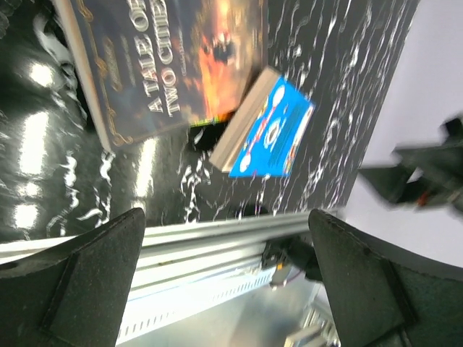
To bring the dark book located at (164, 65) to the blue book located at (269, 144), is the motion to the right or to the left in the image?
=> Right.
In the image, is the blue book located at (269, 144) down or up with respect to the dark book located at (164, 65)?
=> Down.
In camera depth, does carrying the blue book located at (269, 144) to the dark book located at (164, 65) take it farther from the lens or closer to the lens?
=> Closer.
